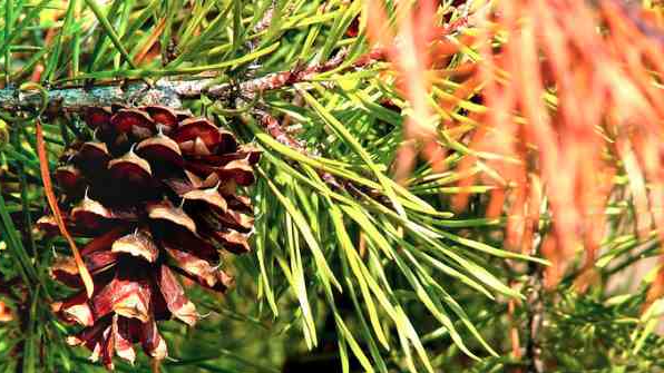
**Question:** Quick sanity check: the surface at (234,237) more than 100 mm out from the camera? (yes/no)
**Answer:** yes

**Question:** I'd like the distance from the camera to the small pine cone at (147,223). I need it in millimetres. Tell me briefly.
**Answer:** Close to 305 mm.

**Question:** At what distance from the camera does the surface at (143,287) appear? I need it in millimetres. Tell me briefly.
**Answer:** Looks like 303 mm.

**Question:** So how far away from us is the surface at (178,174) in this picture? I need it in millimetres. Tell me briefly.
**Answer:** Approximately 302 mm.

